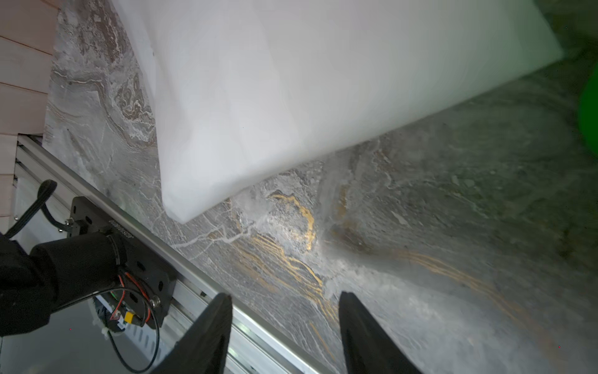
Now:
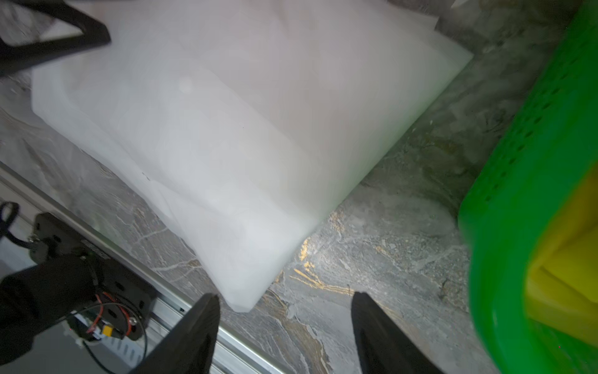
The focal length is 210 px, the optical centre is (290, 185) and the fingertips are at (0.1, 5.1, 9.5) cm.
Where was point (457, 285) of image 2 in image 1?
[593, 232]
